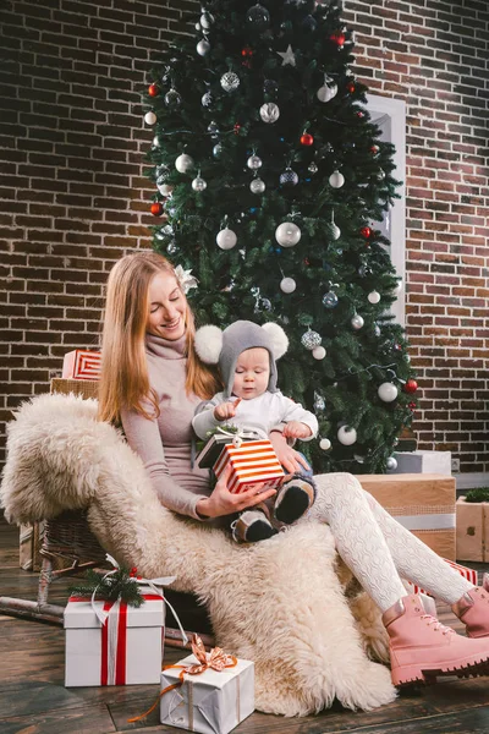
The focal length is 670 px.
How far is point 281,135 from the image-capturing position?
2717 millimetres

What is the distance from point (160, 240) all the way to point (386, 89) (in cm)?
264

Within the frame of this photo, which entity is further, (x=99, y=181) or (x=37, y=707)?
(x=99, y=181)

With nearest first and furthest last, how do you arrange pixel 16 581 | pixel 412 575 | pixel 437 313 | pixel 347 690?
1. pixel 347 690
2. pixel 412 575
3. pixel 16 581
4. pixel 437 313

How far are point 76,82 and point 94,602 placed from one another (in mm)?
3413

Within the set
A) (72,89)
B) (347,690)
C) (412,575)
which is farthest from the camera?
(72,89)

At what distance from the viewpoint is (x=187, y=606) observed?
178cm

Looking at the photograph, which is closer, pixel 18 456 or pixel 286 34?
pixel 18 456

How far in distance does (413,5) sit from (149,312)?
401cm

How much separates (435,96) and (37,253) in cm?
299

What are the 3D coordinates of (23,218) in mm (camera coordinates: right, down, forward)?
(-1278, -860, 3887)

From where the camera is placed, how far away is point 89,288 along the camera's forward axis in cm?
402

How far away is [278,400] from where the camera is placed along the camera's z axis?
6.21ft

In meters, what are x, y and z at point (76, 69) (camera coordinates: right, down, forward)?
(-1.00, -1.78, 4.00)

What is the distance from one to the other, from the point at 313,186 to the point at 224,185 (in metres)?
0.36

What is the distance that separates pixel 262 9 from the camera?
2.60 m

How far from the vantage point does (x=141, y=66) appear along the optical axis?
4145 mm

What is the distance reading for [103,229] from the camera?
4074mm

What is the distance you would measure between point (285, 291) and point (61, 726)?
1.73m

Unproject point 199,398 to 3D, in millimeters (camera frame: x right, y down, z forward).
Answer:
(-126, 88, 1895)

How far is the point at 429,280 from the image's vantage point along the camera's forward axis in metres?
4.72

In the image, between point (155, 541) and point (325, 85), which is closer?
point (155, 541)

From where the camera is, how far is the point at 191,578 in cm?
158
